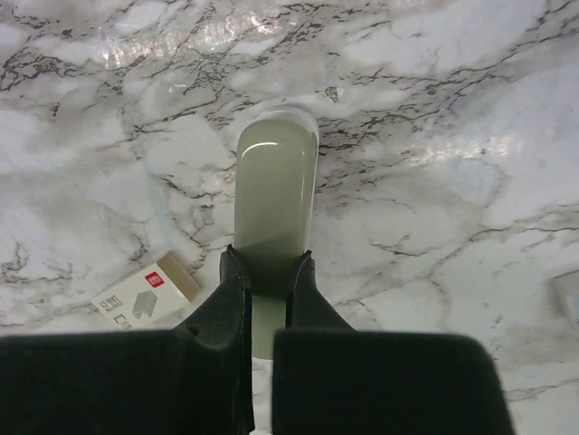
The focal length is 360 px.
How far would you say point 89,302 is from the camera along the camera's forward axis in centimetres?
22.6

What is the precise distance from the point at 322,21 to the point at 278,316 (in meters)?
0.12

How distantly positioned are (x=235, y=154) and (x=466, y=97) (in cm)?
10.5

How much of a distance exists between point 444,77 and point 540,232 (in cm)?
9.3

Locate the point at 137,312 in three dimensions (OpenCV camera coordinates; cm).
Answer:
(-8.9, 5.3, 20.3)

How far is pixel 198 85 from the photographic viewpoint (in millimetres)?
158

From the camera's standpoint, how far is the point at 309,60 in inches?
5.86

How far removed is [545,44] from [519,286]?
0.12m

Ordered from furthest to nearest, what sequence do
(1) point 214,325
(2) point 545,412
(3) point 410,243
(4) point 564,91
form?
(2) point 545,412
(3) point 410,243
(4) point 564,91
(1) point 214,325

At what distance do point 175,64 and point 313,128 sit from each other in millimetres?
68

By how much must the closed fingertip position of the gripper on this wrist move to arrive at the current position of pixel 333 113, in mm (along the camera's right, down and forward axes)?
(25, -67, 9)

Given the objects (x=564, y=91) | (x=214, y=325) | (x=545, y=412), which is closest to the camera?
(x=214, y=325)

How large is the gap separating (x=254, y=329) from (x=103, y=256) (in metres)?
0.17

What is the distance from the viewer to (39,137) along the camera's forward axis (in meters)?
0.18

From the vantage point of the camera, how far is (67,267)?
21.4 cm

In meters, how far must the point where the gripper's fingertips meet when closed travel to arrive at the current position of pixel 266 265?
0.01

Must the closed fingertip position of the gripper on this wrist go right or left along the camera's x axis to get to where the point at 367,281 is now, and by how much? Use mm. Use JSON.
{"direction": "right", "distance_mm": 48}

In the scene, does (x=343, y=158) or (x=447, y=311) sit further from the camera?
(x=447, y=311)

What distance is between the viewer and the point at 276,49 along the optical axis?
148 mm

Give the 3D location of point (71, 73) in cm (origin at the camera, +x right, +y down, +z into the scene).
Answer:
(-10.1, -6.6, 16.1)

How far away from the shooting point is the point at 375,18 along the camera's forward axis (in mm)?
140

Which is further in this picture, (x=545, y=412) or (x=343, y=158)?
(x=545, y=412)

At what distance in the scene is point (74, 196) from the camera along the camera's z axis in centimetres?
19.0

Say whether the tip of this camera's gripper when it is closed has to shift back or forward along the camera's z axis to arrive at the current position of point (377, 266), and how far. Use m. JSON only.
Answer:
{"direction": "forward", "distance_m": 0.043}

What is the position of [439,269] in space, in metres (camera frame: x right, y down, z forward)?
(0.079, 0.027, 0.189)

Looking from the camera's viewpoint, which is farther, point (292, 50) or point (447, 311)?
point (447, 311)

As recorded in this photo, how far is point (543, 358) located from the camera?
0.21m
